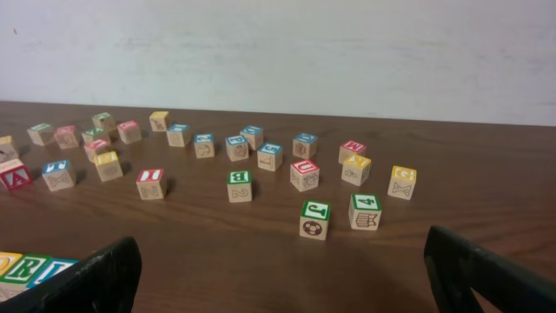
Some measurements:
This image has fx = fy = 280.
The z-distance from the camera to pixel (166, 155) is 479 mm.
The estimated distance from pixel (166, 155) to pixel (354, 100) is 390 mm.
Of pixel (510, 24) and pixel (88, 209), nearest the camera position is pixel (88, 209).
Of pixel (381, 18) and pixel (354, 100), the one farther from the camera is pixel (354, 100).
